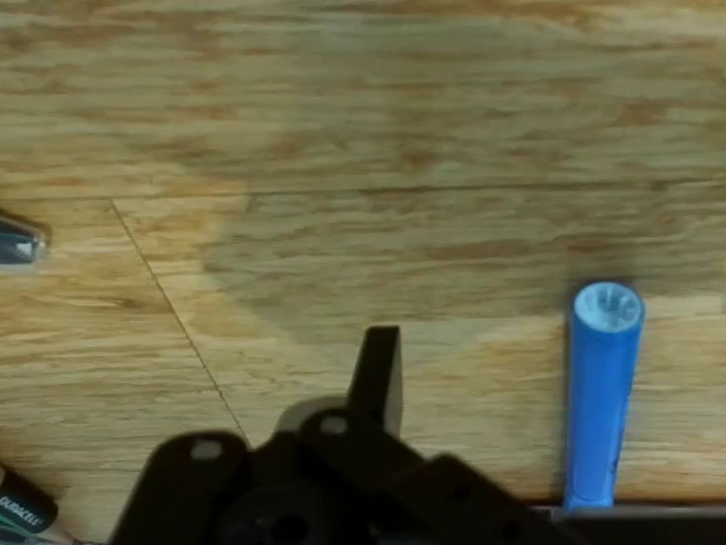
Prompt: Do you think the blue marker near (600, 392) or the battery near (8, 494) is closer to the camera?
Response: The blue marker.

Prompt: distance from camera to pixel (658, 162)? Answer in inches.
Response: 5.8 inches.

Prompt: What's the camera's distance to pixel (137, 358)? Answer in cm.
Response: 23.2 centimeters.

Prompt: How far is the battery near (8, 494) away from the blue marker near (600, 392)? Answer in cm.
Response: 23.5 centimeters.

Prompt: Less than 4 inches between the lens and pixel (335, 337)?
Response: Nope.

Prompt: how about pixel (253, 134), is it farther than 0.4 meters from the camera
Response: Nope.

